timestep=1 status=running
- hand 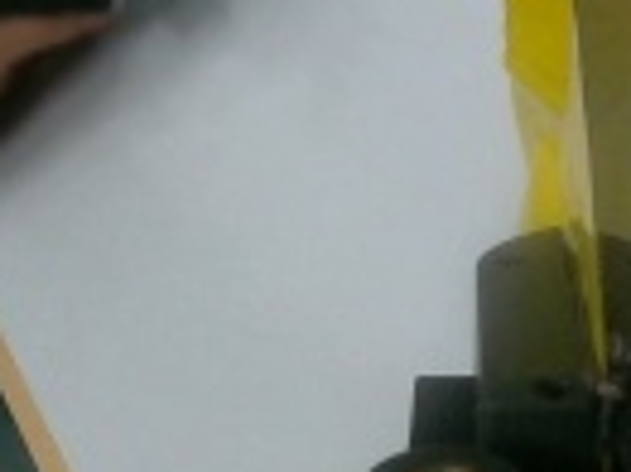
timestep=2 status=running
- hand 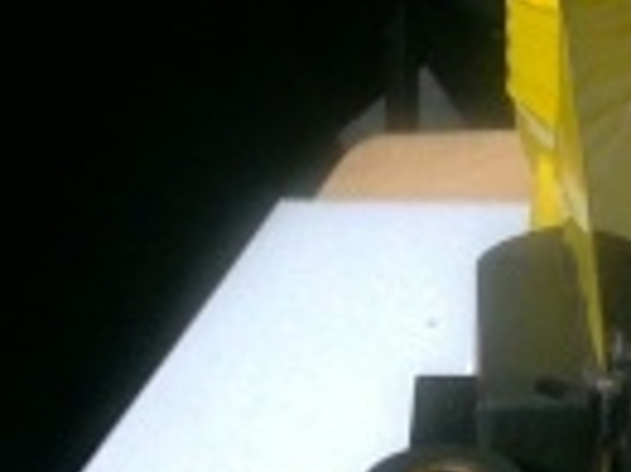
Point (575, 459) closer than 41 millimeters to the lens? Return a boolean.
False

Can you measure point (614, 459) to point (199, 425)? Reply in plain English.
About 500 millimeters, straight-line.

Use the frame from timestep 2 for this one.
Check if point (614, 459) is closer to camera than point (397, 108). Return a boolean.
True

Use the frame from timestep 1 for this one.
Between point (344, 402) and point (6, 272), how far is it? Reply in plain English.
It's about 173 millimeters.

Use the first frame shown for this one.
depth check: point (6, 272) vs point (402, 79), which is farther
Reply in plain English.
Farther: point (6, 272)

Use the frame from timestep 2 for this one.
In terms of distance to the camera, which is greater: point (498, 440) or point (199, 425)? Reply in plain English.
It's point (199, 425).

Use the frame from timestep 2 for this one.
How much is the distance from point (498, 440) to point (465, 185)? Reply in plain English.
approx 532 millimeters

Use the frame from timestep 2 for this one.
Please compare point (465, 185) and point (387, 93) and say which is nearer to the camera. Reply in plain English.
Point (465, 185) is closer.

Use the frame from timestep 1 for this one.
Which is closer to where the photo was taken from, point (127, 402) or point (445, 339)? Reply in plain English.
Point (445, 339), I think.

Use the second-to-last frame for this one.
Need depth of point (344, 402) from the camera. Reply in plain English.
Approximately 331 millimeters.

